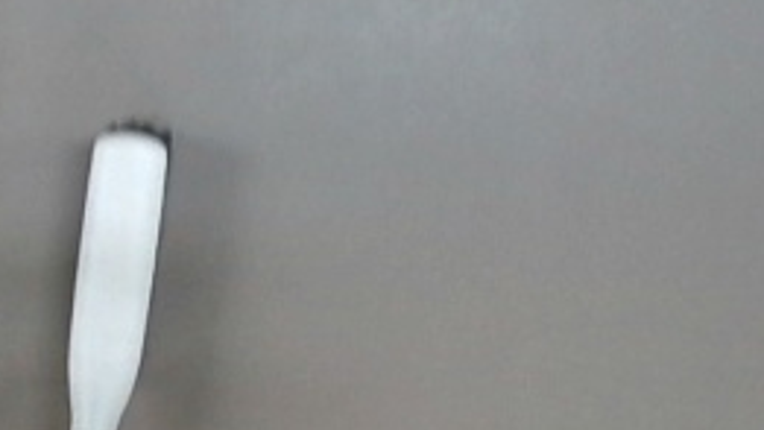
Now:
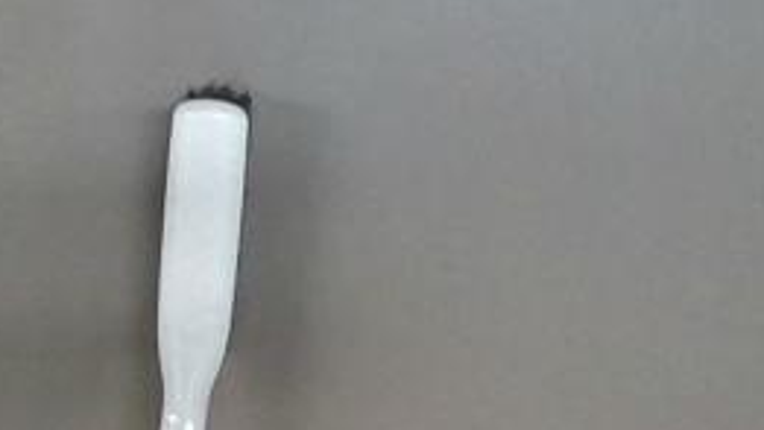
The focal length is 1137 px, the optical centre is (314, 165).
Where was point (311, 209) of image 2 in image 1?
[226, 245]
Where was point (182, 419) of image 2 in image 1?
out of view
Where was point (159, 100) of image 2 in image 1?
[80, 134]
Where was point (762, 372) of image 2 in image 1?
[654, 418]
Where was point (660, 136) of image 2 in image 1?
[563, 186]
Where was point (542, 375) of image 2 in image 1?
[445, 416]
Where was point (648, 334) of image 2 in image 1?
[547, 378]
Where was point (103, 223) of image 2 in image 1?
[19, 253]
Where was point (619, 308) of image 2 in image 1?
[520, 352]
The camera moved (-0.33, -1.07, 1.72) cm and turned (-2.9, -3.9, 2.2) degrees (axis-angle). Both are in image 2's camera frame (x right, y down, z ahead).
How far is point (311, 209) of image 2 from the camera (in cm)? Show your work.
Match in image 1: (226, 245)
Lens distortion: small
Corrected for the turn = (226, 245) rotated by (2.9, 3.9, -2.2) degrees = (306, 189)
Shift in y = 189 − 209 = -20 px
Pixels from centre = 189 − 165 = 24 px
Depth = (focal length × move down − pixels from centre × move ahead) ÷ shift = (1137 × (-1.07) − 24 × 1.72) ÷ (-20) = (-1216.59 − 41.28) ÷ (-20) = -1257.87 ÷ (-20) = 62.9 cm
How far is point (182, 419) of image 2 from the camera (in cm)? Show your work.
Match in image 1: out of view, so can't triangulate
Depth by eye ≈ 59.4 cm
